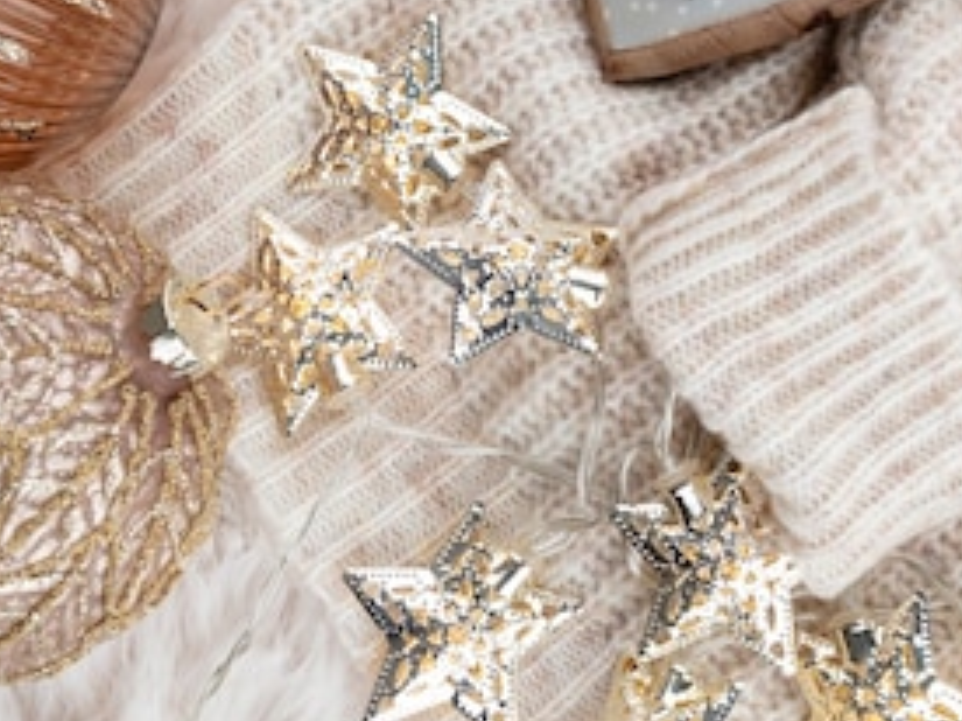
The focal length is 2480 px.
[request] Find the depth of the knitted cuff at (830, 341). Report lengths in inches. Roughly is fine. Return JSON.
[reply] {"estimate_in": 16}
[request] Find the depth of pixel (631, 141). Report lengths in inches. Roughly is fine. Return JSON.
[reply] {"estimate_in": 17}
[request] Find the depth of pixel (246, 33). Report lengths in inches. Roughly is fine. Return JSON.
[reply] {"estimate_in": 17}
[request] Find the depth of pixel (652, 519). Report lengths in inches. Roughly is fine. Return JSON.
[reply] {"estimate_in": 16}
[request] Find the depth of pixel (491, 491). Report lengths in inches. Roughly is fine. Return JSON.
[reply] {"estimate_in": 17}
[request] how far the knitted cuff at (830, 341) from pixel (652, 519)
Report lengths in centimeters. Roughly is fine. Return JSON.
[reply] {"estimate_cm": 4}
